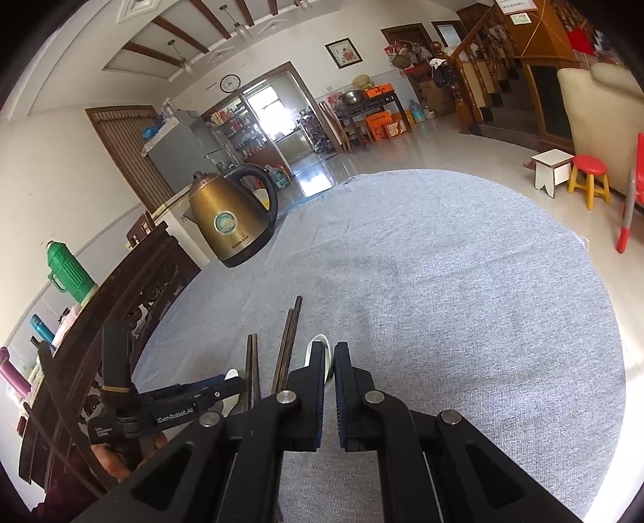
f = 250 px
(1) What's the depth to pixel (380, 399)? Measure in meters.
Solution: It's roughly 0.076 m from the lens.
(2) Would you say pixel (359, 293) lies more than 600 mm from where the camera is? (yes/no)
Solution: No
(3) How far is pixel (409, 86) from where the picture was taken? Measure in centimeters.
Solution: About 330.3 cm.
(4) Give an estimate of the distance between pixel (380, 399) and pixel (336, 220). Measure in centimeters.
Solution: Roughly 41.9 cm.
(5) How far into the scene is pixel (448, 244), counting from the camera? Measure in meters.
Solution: Pixel (448, 244) sits about 0.275 m away.
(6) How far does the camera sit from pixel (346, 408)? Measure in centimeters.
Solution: I'd estimate 7.7 cm.
